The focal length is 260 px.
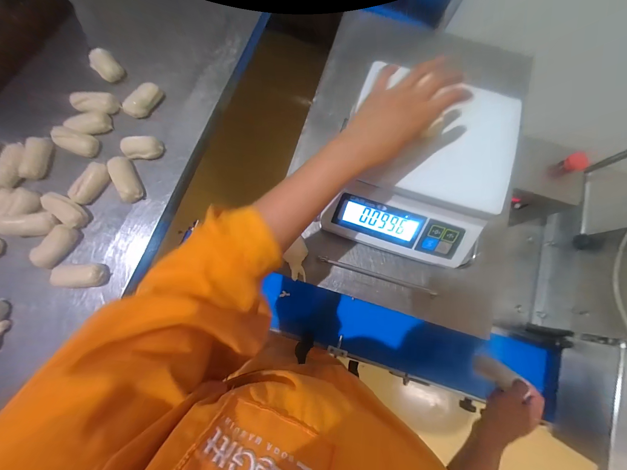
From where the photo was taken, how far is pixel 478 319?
0.464 m

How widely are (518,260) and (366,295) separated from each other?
1.689 feet

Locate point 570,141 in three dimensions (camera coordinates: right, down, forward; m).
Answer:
(0.843, -0.307, 0.868)

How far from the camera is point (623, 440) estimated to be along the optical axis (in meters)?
0.433

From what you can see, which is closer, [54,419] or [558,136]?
[54,419]

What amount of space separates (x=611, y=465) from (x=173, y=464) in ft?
2.228

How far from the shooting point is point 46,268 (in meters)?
0.534

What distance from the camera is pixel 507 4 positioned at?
0.865m

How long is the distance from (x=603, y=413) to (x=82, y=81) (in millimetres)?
1353

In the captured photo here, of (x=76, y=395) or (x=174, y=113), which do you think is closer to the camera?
(x=76, y=395)

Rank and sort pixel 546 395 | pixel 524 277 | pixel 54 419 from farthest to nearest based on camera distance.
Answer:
pixel 524 277 → pixel 546 395 → pixel 54 419

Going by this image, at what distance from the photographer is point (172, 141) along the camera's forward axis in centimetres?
57.5

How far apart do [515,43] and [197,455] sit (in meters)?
1.308

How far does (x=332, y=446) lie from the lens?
186mm

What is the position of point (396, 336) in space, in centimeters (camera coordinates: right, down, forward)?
(20.5, 24.9, 65.1)

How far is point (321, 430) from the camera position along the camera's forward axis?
0.193 m

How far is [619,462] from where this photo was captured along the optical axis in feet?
1.405

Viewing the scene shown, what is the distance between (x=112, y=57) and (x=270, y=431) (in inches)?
30.10

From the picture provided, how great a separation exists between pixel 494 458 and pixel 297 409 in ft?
1.256

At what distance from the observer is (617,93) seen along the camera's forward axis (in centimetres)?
74.5

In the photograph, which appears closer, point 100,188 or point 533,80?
point 100,188

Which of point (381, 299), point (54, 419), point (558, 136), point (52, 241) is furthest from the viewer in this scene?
point (558, 136)

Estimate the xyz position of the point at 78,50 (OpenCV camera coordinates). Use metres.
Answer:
(-0.613, -0.482, 0.690)
